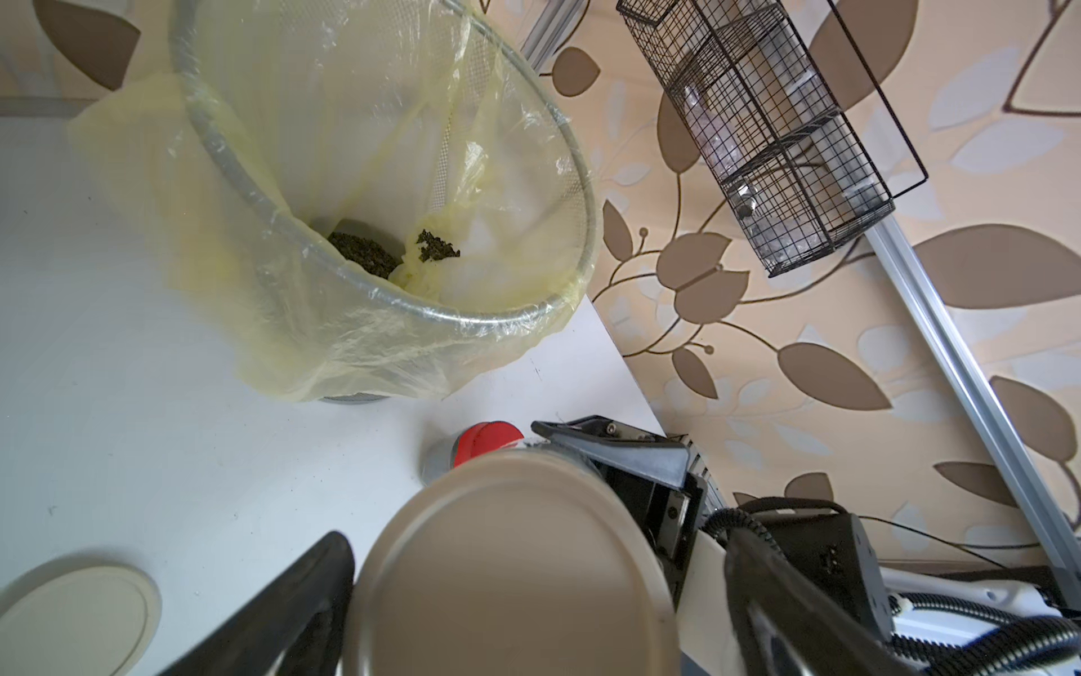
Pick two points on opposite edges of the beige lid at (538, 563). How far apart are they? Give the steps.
True size ≈ 6.6 cm
Edge pixels: (364, 563), (658, 563)
Size in the image = 658 - 364 = 294 px
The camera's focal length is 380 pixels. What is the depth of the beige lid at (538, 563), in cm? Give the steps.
Distance = focal length × true size / size in the image = 380 × 6.6 / 294 = 8.5 cm
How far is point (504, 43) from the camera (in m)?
0.318
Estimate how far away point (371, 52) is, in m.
0.291
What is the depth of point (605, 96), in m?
0.647
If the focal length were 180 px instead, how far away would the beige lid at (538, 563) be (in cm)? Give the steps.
Distance = focal length × true size / size in the image = 180 × 6.6 / 294 = 4.0 cm
